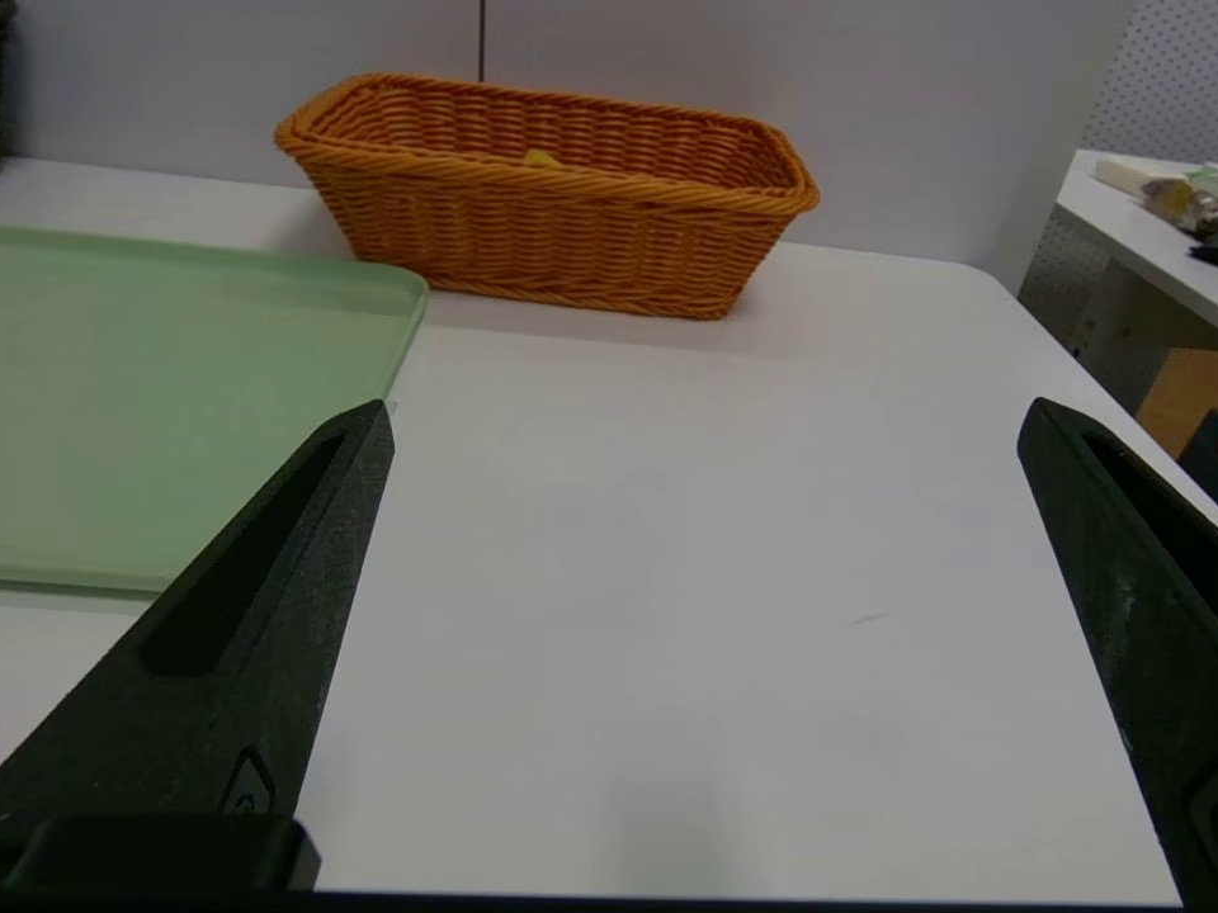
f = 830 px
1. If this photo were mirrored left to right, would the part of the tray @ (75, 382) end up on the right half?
yes
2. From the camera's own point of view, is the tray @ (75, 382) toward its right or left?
left
